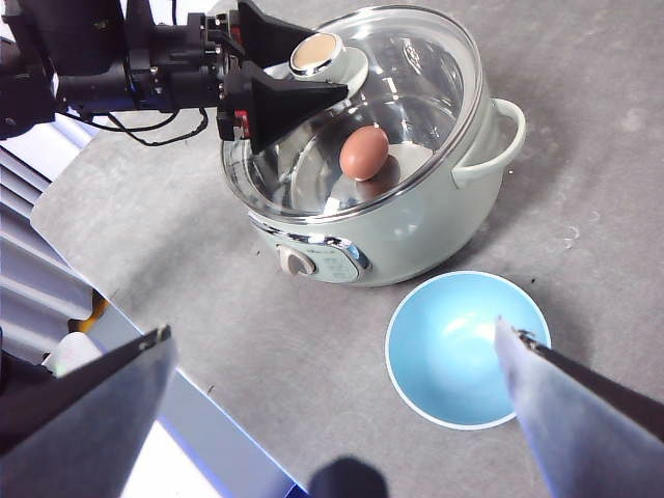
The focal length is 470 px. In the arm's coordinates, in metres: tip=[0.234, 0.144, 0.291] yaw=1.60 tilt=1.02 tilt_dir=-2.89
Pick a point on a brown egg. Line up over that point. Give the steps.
Brown egg: pixel (363, 153)
Where the gripper would land: (464, 487)
Error right in the picture ~ -0.041 m
Error up in the picture ~ 0.271 m
Picture right, in the arm's axes = (cos(yaw), sin(yaw)) = (cos(1.60), sin(1.60)) = (-0.029, 1.000)
Picture up, in the arm's axes = (-sin(yaw), cos(yaw)) = (-1.000, -0.029)
Move = error right * picture right + error up * picture up = -0.041 * (-0.029, 1.000) + 0.271 * (-1.000, -0.029) = (-0.270, -0.049) m
Goal = tip + move = (0.234, 0.144) + (-0.270, -0.049) = (-0.036, 0.095) m
Length of the move = sqrt((-0.270)**2 + (-0.049)**2) = 0.274 m
Already lined up (within 0.02 m)? 0.274 >= 0.02, so no
